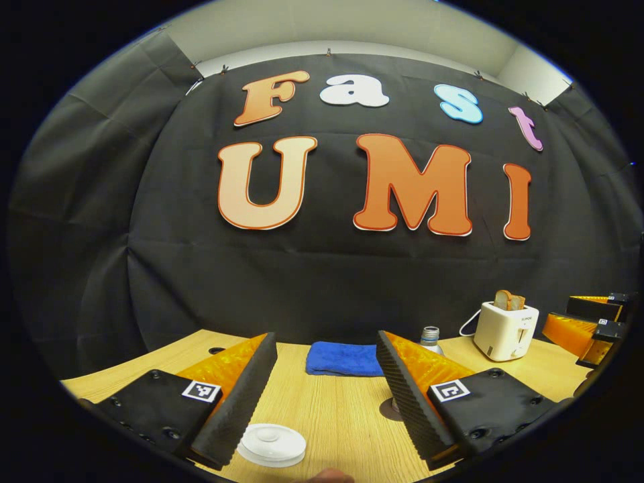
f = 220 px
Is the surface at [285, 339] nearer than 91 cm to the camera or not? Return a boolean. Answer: True
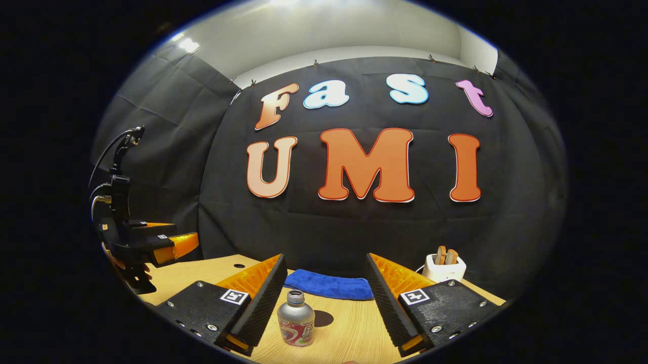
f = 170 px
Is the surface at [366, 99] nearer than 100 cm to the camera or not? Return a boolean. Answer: True
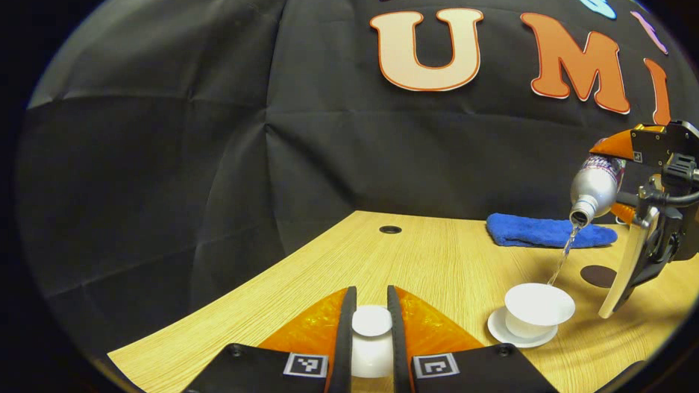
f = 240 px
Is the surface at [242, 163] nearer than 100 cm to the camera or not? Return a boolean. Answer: True
